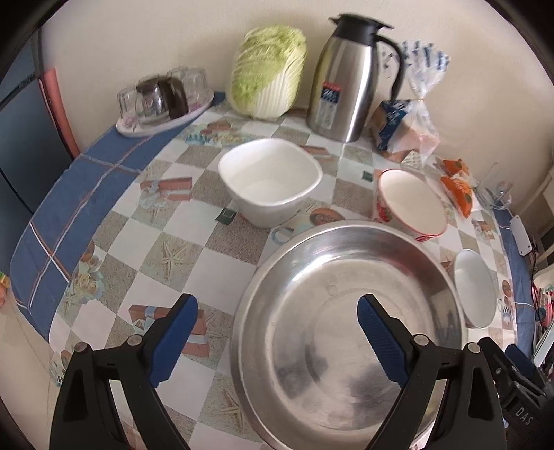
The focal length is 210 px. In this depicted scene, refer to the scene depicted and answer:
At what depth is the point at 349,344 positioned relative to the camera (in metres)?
0.169

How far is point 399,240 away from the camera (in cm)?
19.5

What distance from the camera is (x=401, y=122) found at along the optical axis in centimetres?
29.6

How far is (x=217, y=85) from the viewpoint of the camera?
474 millimetres

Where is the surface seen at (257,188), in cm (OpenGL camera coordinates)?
(-2.7, 6.9, -29.3)

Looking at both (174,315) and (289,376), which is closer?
(174,315)

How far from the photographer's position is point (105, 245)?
0.737 ft

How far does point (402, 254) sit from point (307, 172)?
0.146 m

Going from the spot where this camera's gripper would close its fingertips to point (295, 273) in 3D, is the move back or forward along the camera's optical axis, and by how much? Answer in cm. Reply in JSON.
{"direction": "forward", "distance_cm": 6.0}

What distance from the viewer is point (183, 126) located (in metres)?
0.378

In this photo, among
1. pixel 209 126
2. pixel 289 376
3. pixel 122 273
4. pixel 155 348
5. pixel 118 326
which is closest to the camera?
pixel 155 348

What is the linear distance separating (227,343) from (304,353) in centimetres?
7.6

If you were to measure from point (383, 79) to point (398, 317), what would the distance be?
1.363ft

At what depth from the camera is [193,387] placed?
0.157 metres

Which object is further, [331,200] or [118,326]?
[331,200]

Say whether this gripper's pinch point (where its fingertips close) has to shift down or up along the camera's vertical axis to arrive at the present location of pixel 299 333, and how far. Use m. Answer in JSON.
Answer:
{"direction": "down", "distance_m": 0.049}

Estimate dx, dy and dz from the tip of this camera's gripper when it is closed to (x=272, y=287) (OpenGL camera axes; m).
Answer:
(-0.003, -0.007, -0.044)

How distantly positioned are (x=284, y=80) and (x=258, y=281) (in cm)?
35.2

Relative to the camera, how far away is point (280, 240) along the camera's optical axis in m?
0.254

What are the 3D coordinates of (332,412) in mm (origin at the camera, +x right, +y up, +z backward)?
(49, -154, -135)

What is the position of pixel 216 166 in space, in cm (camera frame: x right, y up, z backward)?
(-9.5, 11.2, -31.4)

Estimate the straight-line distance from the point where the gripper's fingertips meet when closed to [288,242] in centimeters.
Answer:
6.2

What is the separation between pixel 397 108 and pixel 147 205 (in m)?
0.467

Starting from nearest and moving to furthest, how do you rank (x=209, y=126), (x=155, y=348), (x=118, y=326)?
1. (x=155, y=348)
2. (x=118, y=326)
3. (x=209, y=126)

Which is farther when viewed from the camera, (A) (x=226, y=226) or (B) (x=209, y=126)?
(B) (x=209, y=126)

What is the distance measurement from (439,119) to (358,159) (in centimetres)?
30.0

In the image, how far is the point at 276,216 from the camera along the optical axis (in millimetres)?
231
